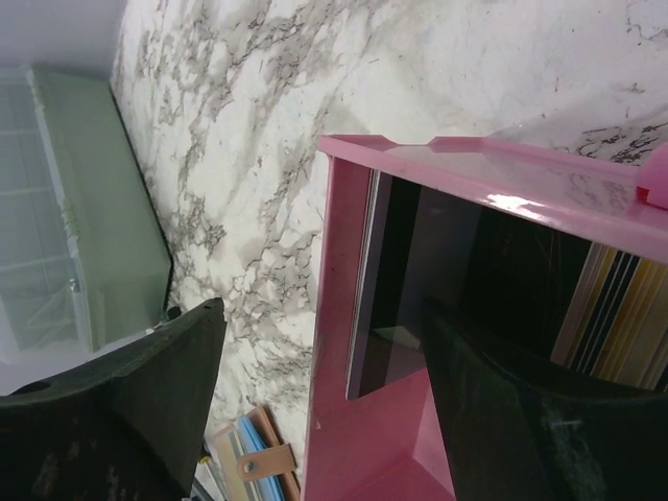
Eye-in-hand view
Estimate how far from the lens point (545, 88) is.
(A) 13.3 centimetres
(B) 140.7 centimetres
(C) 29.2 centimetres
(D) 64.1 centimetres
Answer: (A)
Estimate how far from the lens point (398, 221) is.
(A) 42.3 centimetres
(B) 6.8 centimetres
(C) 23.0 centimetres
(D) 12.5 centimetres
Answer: (D)
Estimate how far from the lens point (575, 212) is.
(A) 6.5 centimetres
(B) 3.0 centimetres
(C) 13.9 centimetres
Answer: (A)
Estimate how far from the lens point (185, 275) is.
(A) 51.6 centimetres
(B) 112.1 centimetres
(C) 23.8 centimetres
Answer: (A)
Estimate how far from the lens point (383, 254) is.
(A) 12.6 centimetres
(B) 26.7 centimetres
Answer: (A)
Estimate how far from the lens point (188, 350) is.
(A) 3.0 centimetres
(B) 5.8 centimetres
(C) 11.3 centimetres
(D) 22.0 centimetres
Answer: (C)
